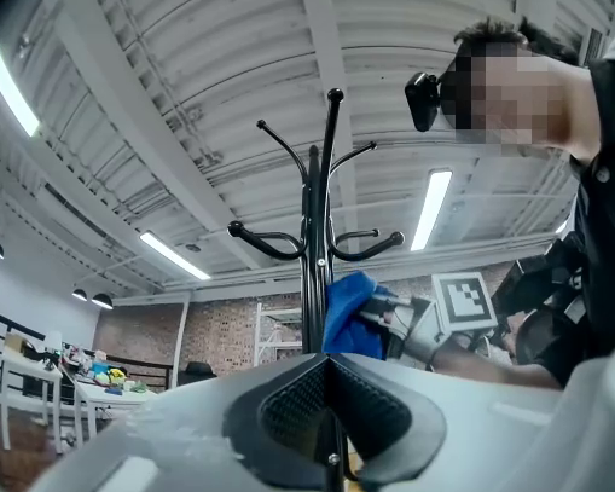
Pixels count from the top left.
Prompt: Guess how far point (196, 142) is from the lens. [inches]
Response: 63.2 inches

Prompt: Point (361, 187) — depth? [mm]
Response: 2095 millimeters

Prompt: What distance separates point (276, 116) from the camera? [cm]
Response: 146.8 centimeters

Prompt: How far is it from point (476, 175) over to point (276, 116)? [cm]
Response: 238.4 centimeters

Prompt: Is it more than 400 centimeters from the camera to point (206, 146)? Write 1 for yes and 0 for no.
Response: 0

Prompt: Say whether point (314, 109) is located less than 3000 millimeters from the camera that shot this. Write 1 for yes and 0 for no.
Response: 1

